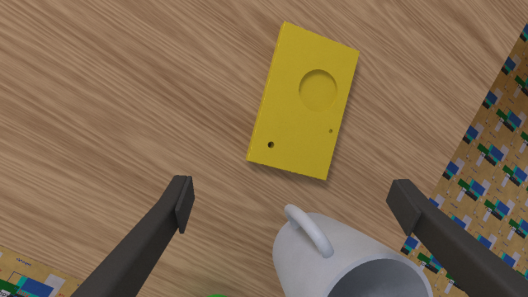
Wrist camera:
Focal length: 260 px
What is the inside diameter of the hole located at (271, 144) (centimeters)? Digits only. 0.7
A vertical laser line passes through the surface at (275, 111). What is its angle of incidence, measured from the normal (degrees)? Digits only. 0
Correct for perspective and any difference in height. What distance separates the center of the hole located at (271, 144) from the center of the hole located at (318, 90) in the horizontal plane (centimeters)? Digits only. 7.6
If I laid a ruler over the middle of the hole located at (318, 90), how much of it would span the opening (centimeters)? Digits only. 4.4
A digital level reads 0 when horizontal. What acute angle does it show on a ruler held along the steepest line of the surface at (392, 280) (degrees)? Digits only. 88
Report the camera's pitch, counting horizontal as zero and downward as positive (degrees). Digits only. 76
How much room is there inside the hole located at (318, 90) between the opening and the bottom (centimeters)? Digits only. 0.5
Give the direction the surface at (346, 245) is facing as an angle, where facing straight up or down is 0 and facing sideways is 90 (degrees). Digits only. 89
